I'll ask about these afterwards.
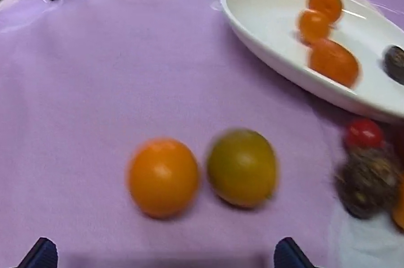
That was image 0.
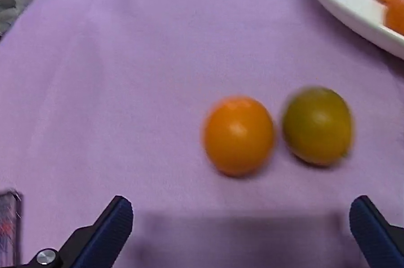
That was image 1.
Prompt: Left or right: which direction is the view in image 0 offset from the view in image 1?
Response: right

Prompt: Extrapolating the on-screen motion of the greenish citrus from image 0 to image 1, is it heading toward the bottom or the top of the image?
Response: the top

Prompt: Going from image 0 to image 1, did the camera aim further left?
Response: yes

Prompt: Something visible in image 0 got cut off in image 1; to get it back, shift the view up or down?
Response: up

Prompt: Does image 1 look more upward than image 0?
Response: no

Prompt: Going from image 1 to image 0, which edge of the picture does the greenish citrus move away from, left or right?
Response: right

